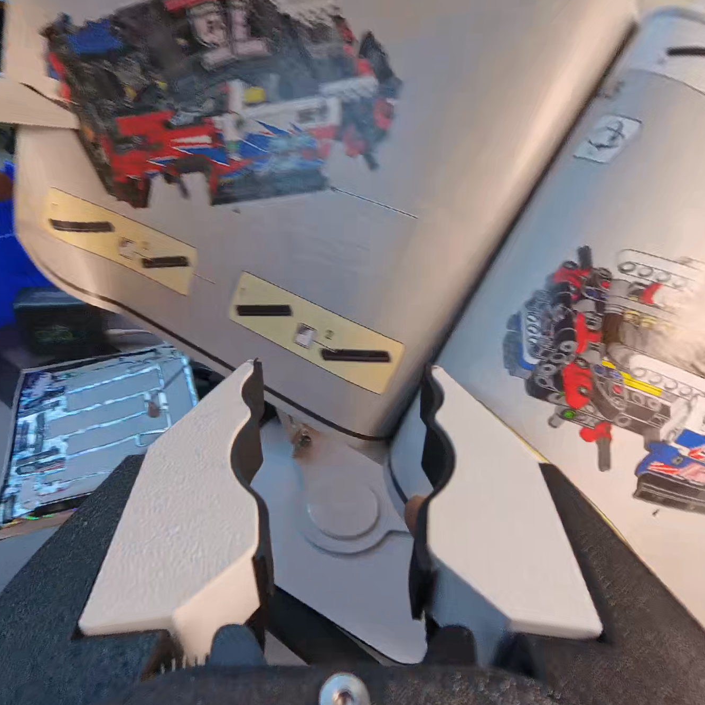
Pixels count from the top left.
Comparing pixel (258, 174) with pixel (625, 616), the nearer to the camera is pixel (625, 616).
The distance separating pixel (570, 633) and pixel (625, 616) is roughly 0.9 centimeters.
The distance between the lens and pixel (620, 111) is 16.6 centimeters.
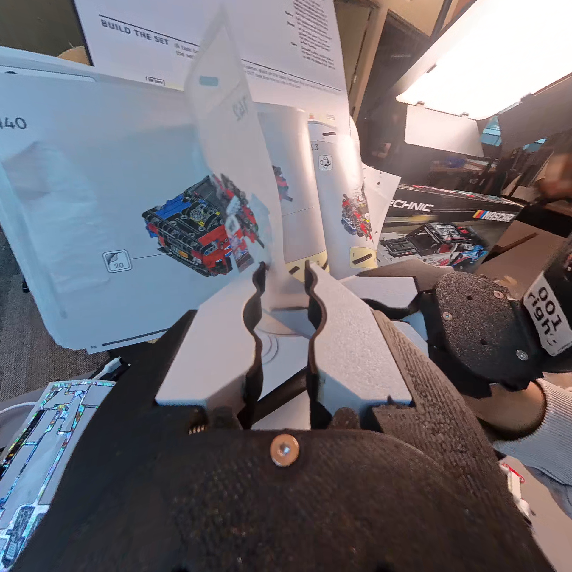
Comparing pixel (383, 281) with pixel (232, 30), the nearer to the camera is pixel (383, 281).
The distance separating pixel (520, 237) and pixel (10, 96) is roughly 162.1 centimeters.
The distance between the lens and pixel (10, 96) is 14.6 centimeters.
